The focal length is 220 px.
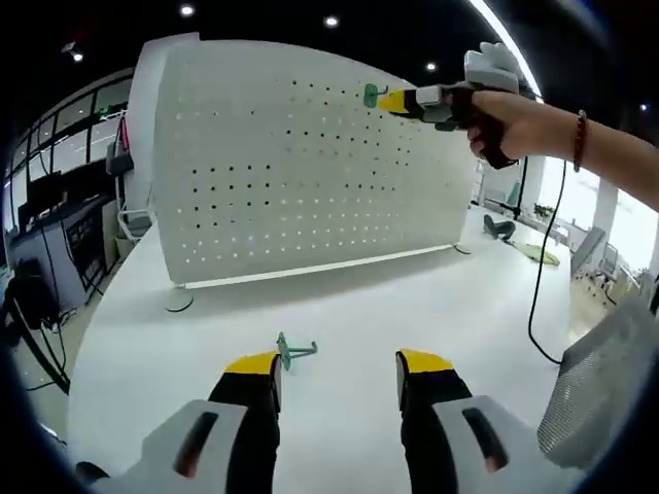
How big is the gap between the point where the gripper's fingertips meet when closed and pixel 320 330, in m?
0.141

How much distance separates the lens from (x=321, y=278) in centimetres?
36.7

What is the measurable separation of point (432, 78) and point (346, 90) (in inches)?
165.34

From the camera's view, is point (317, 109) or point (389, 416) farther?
point (317, 109)

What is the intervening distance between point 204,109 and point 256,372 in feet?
0.965

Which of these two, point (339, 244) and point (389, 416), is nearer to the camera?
point (389, 416)

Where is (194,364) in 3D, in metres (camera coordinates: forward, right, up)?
(0.174, -0.151, -0.121)

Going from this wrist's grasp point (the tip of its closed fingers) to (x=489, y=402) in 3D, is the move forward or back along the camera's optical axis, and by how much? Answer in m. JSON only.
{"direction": "back", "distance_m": 0.076}

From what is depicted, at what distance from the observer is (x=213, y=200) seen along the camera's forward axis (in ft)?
0.846

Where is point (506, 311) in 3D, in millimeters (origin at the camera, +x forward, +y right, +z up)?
(303, 319, -110)

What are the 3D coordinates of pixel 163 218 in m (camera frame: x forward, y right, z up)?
(0.230, -0.238, 0.046)

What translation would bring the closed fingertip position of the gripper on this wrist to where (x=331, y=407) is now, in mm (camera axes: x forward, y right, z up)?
(38, -1, -91)

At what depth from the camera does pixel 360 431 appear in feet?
0.458

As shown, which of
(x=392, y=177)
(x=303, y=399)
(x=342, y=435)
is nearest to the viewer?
(x=342, y=435)

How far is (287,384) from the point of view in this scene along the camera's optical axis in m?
0.180

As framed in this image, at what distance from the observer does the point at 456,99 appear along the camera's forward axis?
0.533 feet

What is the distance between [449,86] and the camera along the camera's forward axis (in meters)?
0.160

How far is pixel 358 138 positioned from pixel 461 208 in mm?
389

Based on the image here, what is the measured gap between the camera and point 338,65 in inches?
9.50

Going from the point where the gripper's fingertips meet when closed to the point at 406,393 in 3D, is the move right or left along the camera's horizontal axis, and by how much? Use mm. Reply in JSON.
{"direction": "right", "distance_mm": 33}

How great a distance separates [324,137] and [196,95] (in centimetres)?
19.9

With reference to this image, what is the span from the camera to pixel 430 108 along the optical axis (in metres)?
0.194

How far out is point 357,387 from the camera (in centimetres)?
18.5

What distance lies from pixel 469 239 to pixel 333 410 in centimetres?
74.1

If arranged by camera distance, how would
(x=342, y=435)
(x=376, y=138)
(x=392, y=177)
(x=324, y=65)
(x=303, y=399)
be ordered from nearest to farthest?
(x=342, y=435)
(x=303, y=399)
(x=324, y=65)
(x=376, y=138)
(x=392, y=177)

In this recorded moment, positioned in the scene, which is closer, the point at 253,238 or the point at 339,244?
the point at 253,238

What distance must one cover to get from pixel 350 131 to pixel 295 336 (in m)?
0.304
